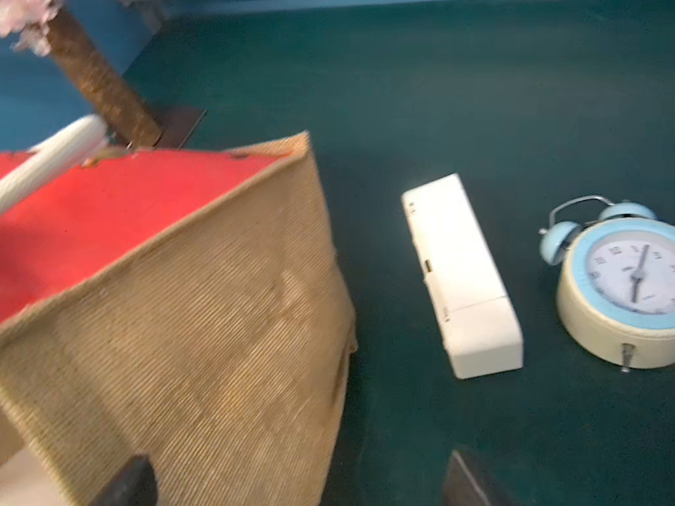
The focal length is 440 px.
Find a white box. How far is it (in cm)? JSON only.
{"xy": [471, 301], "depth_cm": 30.9}
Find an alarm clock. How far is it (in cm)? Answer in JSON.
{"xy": [640, 296], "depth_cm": 28.5}
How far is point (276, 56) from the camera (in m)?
0.707
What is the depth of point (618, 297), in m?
0.289
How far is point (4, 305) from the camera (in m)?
0.152
